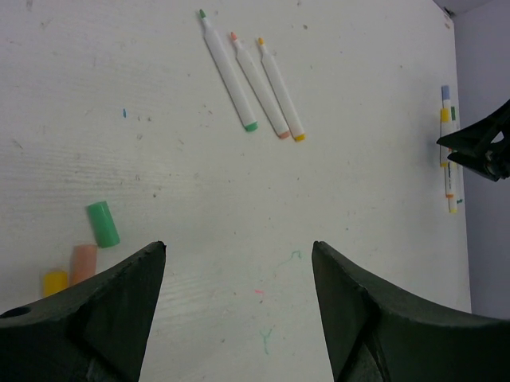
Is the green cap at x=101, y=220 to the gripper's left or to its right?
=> left
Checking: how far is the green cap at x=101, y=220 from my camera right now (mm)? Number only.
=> 204
